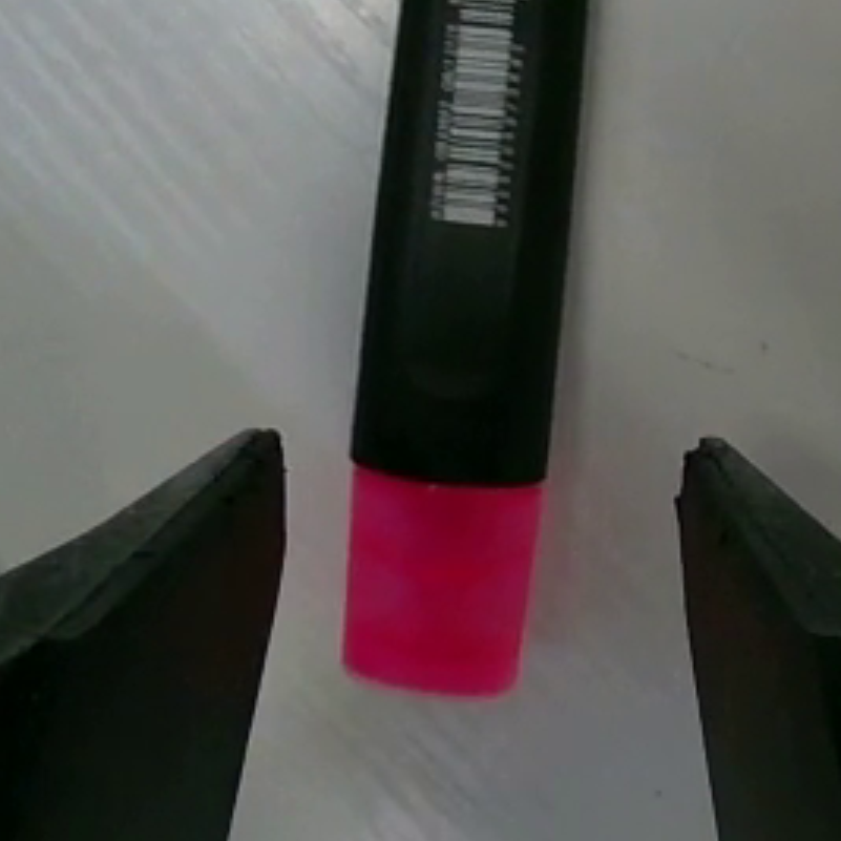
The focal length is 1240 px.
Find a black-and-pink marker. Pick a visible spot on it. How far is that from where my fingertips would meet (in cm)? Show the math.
Where the fingertips would meet: pixel (476, 462), depth ≈ 14.9 cm
Black-and-pink marker: pixel (451, 429), depth ≈ 16.5 cm
Forward = object depth - fingertip depth = 16.5 - 14.9 = 1.6 cm
Right of the fingertips ≈ -0.4 cm
Down from the fingertips ≈ -0.2 cm
Total distance = sqrt(forward^2 + right^2 + down^2) = sqrt(1.6^2 + (-0.4)^2 + (-0.2)^2) = 1.7 cm
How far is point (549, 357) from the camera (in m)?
0.168
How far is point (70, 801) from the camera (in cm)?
8.2
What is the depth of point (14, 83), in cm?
17.3
